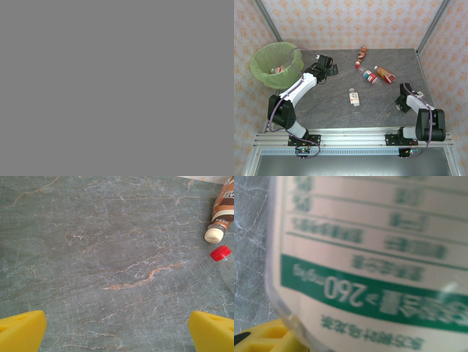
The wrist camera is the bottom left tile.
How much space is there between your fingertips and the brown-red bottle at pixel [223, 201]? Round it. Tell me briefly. The brown-red bottle at pixel [223, 201] is 36 centimetres away.
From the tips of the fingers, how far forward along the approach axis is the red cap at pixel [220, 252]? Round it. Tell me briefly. Approx. 19 centimetres.
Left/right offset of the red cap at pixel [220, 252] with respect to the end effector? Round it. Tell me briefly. Around 20 centimetres right.
